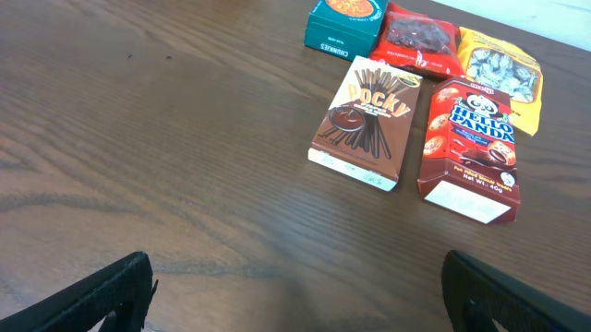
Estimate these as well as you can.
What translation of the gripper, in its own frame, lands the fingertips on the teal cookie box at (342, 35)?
right by 5.3 cm, then up by 6.4 cm, then forward by 29.5 cm

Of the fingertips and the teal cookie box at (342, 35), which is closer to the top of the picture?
the teal cookie box at (342, 35)

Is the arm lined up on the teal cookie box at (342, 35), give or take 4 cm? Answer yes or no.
no

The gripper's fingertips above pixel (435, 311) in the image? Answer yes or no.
yes

